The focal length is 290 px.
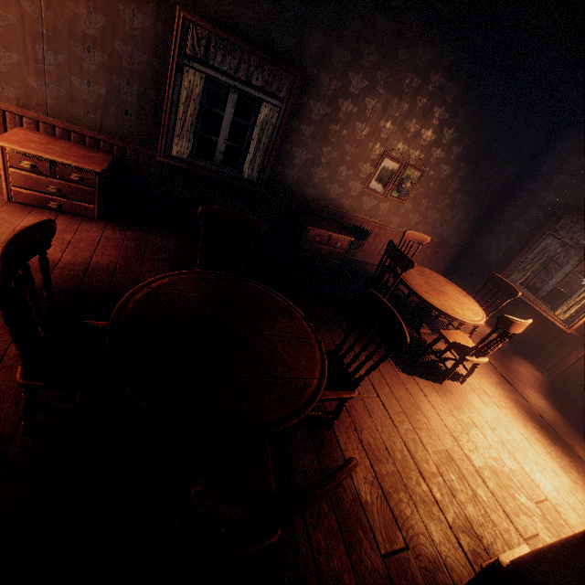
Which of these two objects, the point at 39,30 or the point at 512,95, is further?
the point at 512,95

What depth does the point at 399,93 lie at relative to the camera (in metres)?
4.43

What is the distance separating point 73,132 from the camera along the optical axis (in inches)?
143

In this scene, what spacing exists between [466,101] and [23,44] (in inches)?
235

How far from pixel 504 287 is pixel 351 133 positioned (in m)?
3.38

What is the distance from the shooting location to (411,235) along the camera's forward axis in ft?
15.9

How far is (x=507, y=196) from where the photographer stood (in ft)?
20.6

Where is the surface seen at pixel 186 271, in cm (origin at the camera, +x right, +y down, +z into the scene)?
(-83, -16, 228)

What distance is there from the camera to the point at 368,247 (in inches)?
241

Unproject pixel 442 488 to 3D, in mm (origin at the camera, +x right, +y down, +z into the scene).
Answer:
(1326, 1729, 2580)

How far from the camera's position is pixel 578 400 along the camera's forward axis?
4.82 m

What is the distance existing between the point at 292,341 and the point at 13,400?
183 centimetres

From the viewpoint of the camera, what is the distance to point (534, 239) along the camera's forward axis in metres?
5.65

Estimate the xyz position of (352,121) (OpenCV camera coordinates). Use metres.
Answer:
(0.92, -2.63, 4.49)

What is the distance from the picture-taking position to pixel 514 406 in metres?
4.07

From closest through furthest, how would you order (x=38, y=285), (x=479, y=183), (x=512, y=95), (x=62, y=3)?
(x=38, y=285), (x=62, y=3), (x=512, y=95), (x=479, y=183)

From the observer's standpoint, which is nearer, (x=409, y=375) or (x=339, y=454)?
(x=339, y=454)

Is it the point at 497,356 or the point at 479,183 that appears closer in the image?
the point at 497,356

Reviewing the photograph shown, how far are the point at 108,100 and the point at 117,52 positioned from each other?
0.52 metres

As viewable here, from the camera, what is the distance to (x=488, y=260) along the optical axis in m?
6.45

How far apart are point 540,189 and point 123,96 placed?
7.28 metres

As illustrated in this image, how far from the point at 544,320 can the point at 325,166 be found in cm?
485

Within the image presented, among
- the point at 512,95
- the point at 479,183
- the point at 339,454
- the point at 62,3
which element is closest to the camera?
the point at 339,454
